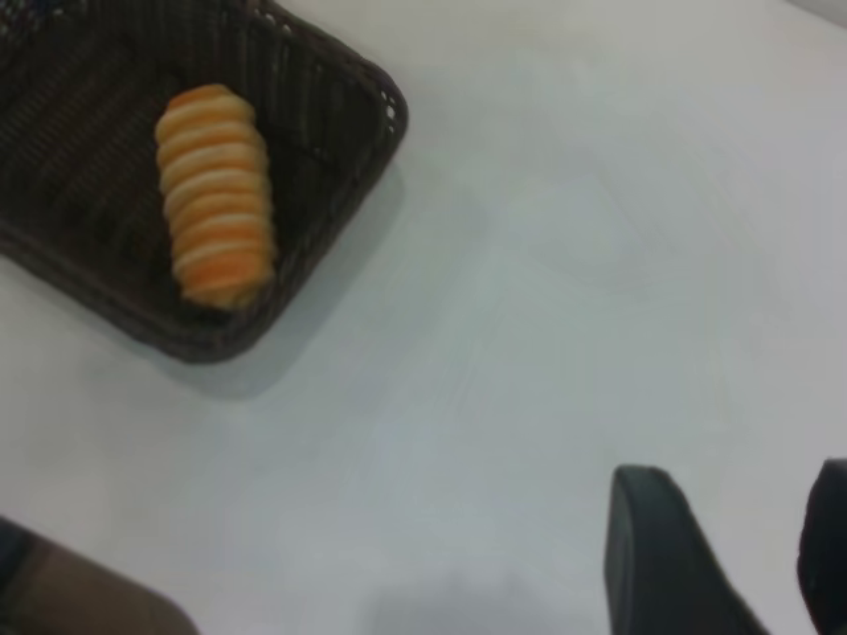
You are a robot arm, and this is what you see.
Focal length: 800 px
From this vantage point, how far off is the basket at (x=93, y=69)? Reply in plain English.
Answer:
The camera is 54.9 cm from the basket at (x=93, y=69).
For a 4.5 cm opening, is the bread at (x=213, y=155) narrow enough? Yes or no?
Answer:
No.
Please estimate how far the bread at (x=213, y=155) lies from the basket at (x=93, y=69). Reply in plain English.
Answer:
Straight line: 14.8 cm.
